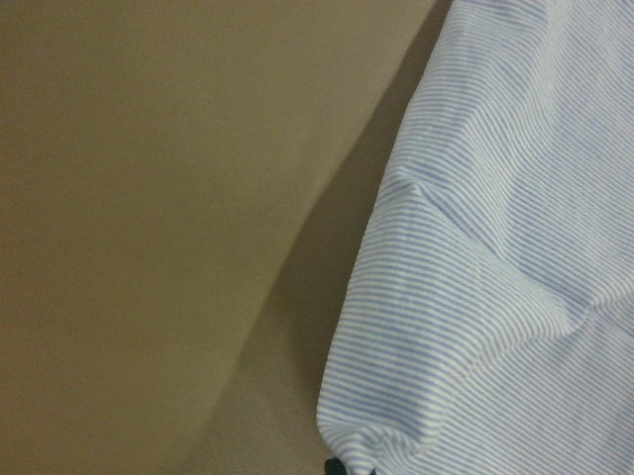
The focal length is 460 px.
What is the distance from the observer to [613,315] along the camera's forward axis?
233 mm

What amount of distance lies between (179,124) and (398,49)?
0.108 meters

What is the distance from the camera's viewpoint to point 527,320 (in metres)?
0.196

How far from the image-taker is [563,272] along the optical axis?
0.221 m

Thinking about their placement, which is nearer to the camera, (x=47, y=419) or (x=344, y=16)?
(x=47, y=419)

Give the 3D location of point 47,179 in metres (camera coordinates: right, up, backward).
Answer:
(-0.107, 0.024, -0.182)

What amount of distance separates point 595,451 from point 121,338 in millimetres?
232

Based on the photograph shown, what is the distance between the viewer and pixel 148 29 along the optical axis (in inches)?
7.50

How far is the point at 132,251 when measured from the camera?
0.191 meters

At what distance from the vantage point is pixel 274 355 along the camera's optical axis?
0.206 meters

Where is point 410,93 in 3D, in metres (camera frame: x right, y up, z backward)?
(0.045, 0.071, -0.221)

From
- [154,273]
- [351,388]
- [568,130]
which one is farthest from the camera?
[568,130]

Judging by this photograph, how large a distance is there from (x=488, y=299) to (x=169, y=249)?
0.436 feet

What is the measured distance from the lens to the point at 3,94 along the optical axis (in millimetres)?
178

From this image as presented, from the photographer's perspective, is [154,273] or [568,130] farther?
[568,130]

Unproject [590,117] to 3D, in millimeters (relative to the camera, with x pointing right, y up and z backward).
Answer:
(143, 64, -240)

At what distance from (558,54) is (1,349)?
0.284 meters

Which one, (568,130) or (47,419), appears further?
(568,130)

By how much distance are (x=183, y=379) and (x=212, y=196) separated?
0.260 feet

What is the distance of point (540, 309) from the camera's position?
0.666 ft

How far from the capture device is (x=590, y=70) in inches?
9.47

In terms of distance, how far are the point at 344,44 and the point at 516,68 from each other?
8.1 cm

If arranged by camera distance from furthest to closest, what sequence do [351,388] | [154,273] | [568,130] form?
[568,130] > [154,273] > [351,388]
